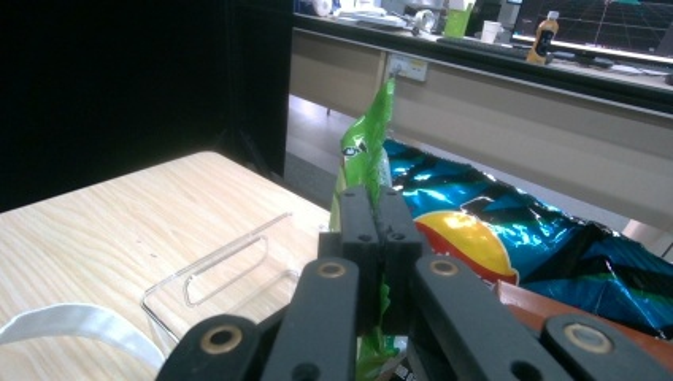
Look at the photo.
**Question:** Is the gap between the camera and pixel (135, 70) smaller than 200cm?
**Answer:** Yes.

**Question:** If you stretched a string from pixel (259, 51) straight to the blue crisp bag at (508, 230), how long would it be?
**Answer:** 128.6cm.

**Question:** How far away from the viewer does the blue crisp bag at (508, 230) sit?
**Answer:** 15.6cm.

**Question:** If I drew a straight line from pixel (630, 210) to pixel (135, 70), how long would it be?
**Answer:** 170.4cm.

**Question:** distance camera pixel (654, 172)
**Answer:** 106.8cm.

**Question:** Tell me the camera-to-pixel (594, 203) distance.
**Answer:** 119.5cm.

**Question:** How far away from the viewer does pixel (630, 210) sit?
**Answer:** 114.6cm.

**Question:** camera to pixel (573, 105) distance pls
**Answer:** 111.0cm.

